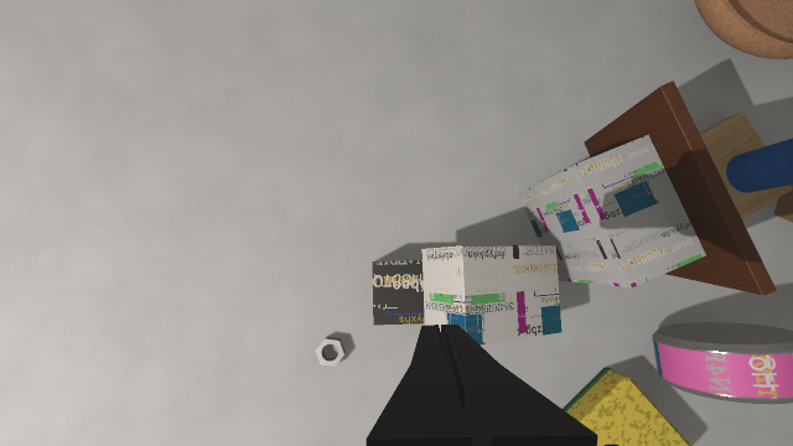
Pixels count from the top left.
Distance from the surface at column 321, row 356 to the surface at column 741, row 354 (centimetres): 27 cm
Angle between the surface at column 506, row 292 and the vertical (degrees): 64 deg
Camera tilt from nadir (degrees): 6 deg
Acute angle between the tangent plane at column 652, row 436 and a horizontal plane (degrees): 0 deg
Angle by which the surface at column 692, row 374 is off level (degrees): 68 deg
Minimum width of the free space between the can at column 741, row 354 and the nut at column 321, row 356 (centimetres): 23 cm
